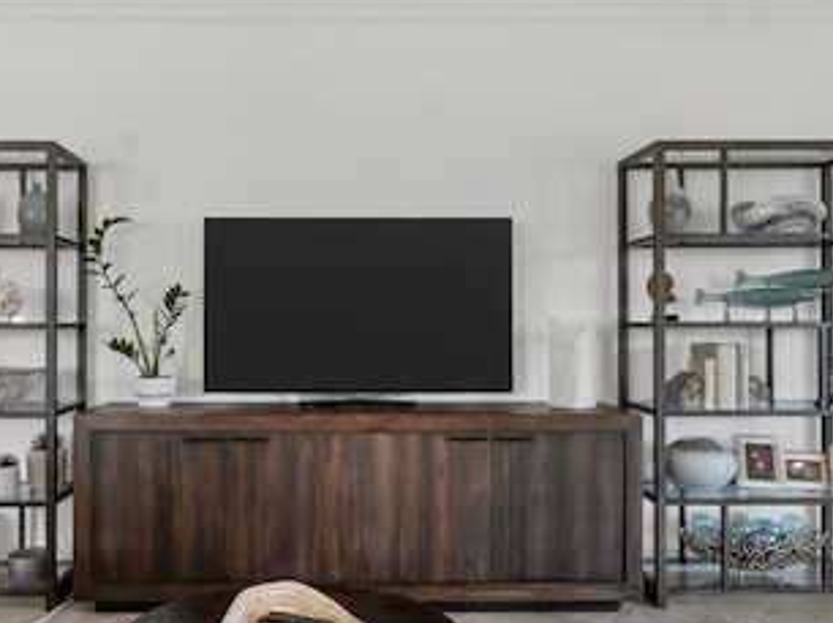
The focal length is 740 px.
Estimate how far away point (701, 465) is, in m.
3.172
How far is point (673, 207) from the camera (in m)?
3.288
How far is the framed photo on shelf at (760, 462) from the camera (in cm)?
329.9
